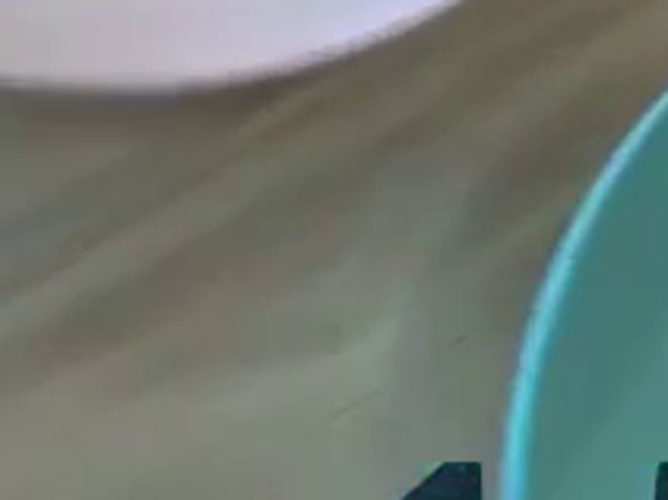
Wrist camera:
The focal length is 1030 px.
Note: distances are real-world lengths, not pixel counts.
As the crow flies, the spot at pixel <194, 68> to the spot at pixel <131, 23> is 0.016 meters.
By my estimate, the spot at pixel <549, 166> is 0.188 meters from the camera.
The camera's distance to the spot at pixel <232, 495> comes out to 0.167 meters.
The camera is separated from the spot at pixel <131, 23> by 0.161 meters.
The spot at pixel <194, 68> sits 0.152 meters from the camera.
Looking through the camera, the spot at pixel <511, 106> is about 0.188 meters away.
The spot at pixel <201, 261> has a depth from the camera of 0.171 meters.
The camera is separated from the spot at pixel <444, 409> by 0.177 meters.
